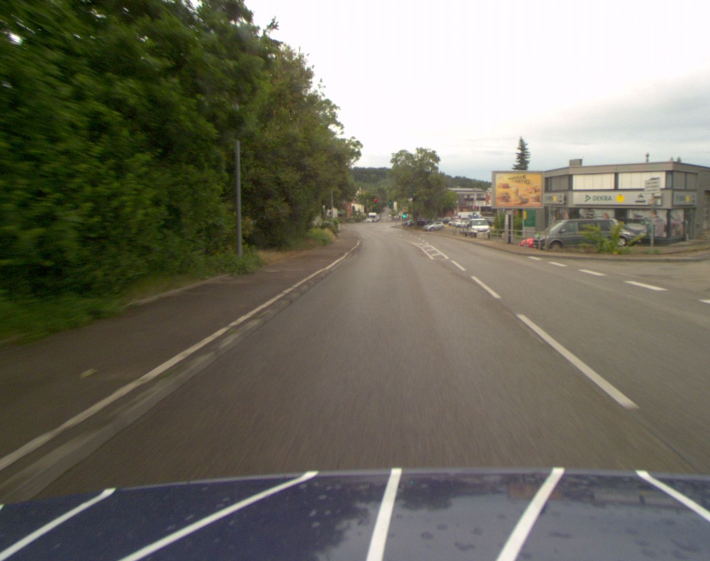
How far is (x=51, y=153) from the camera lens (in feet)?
22.8

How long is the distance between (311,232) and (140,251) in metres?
21.4

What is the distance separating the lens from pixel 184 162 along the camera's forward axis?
396 inches

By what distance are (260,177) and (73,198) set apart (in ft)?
44.9

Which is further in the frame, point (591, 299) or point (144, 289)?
point (144, 289)

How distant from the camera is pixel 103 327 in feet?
25.2

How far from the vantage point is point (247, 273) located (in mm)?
14394

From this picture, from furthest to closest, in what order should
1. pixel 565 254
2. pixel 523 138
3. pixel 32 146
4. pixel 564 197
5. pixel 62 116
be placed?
pixel 523 138 → pixel 564 197 → pixel 565 254 → pixel 62 116 → pixel 32 146

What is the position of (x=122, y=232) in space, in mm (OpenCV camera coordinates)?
(-3893, -854, 8524)

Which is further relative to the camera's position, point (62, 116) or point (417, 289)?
point (417, 289)

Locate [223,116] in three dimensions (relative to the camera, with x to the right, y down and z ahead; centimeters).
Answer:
(-282, -359, 1044)

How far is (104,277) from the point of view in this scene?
8666 millimetres

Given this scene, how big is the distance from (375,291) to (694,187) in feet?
121

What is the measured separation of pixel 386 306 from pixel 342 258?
1299 cm

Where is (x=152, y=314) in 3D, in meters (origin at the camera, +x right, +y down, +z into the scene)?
(-3.31, 0.53, 8.42)

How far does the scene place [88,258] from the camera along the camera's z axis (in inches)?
323

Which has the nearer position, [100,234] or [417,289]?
[100,234]

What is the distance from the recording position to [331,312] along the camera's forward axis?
9.40m

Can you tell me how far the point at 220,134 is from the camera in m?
11.0

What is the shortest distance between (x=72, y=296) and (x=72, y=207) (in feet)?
5.18

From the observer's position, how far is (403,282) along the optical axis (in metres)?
13.5

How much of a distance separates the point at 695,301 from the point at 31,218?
10.8 metres

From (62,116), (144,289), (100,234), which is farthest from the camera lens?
(144,289)
